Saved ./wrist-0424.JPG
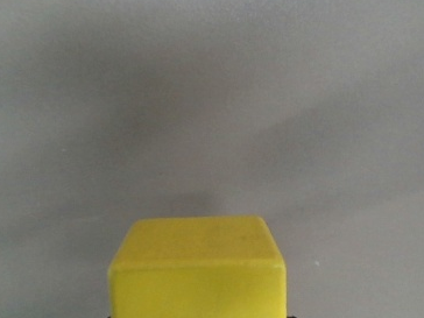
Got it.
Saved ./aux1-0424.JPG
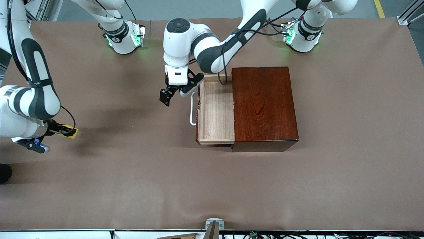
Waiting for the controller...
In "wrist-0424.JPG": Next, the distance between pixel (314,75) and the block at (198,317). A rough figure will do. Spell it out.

five inches

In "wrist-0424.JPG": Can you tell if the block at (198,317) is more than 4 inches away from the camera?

yes

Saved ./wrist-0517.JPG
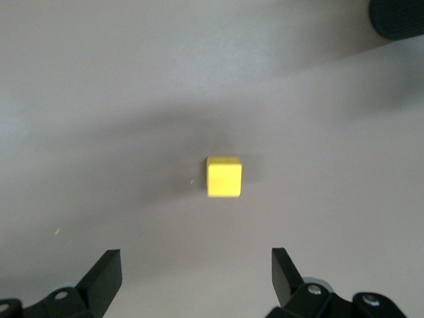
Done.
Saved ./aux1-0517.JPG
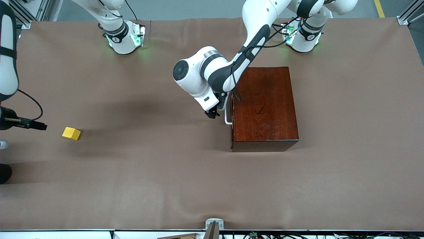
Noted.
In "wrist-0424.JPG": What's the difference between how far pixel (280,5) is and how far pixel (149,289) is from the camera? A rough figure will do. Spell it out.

three inches

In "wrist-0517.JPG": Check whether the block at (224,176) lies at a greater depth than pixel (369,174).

no

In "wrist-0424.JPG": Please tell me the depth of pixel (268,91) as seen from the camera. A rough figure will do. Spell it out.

eight inches

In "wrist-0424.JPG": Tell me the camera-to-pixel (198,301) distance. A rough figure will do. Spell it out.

five inches

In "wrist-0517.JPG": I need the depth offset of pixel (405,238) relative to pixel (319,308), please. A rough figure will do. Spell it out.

sixteen inches

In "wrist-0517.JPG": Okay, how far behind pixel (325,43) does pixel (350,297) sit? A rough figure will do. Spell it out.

five inches

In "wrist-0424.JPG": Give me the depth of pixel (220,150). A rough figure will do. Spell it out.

nine inches

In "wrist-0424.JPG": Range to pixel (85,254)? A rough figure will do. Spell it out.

nine inches

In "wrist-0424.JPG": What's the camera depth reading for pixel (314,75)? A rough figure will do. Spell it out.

eight inches

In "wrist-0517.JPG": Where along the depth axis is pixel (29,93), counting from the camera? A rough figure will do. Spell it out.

fifteen inches

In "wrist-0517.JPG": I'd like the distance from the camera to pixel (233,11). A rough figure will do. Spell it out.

fifteen inches

